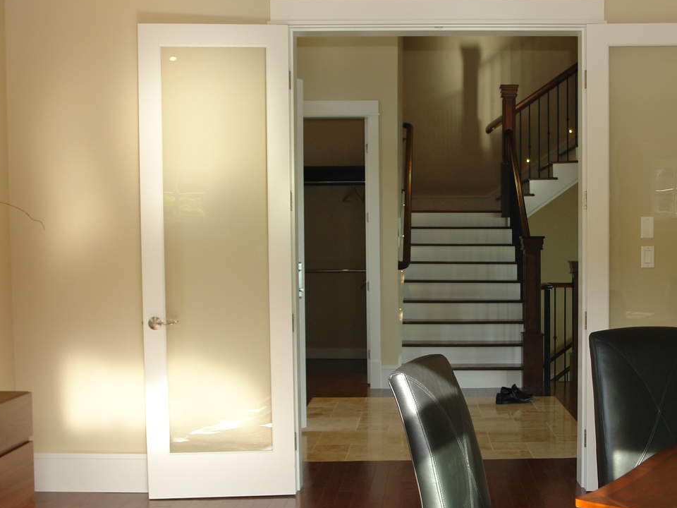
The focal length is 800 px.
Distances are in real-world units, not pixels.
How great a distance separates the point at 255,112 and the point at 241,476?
6.08ft

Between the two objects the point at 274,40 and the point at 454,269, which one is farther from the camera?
the point at 454,269

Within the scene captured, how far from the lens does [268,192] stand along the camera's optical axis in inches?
166

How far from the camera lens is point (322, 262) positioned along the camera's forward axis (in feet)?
30.4

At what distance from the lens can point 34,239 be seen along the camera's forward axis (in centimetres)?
443

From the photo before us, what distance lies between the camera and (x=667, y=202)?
3974 mm

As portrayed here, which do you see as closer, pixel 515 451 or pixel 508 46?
pixel 515 451

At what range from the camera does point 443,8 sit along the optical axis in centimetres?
413

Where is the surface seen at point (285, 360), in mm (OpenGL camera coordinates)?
(-260, -546, -4172)

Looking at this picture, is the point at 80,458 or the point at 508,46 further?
the point at 508,46

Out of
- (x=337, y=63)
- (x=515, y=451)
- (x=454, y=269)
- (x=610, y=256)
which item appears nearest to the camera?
(x=610, y=256)

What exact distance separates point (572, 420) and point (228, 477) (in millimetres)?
2646

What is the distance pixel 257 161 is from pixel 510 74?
6125 millimetres

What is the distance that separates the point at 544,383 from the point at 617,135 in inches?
130

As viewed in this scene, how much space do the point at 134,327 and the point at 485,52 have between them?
21.5 ft

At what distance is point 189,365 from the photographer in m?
4.24

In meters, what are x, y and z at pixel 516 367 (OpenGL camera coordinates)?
(1.61, -1.03, -7.10)

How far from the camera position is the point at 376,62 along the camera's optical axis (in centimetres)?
699

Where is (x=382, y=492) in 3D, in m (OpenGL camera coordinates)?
(0.23, -1.23, -4.09)

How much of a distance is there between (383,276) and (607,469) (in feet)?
15.9

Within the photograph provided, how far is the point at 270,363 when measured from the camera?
419 centimetres

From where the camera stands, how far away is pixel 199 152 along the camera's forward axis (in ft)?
14.0

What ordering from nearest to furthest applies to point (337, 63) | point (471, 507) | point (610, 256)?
point (471, 507)
point (610, 256)
point (337, 63)
